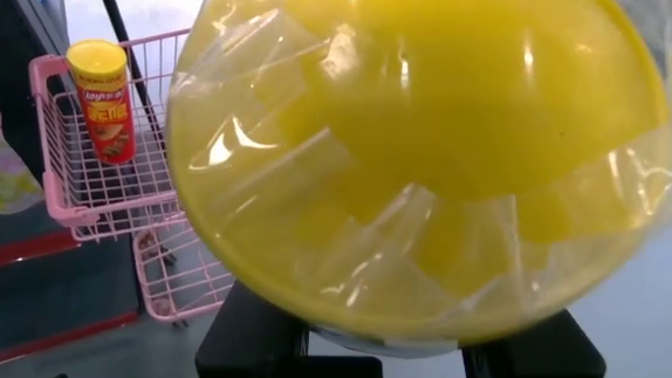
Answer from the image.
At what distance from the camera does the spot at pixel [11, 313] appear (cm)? 97.3cm
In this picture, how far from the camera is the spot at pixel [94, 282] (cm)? 103.6cm
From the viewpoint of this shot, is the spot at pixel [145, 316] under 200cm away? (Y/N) Y
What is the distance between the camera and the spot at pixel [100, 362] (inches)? 40.8in
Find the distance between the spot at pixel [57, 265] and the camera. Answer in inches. 40.8in
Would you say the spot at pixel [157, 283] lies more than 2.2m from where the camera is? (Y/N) N
